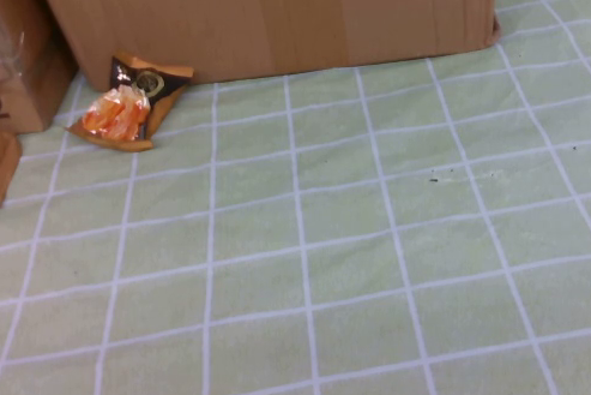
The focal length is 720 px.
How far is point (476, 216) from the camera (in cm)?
37.7
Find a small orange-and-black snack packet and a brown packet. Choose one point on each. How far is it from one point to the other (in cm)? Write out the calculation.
Small orange-and-black snack packet: pixel (122, 120), depth ≈ 44.9 cm
Brown packet: pixel (160, 84), depth ≈ 46.0 cm
Offset in the image plane ≈ 3.1 cm
Depth offset = 46.0 - 44.9 = 1.1 cm
Total distance = sqrt(offset in the image plane^2 + depth offset^2) = sqrt(3.1^2 + 1.1^2) = 3.3 cm
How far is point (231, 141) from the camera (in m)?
0.448
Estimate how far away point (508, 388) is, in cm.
30.2
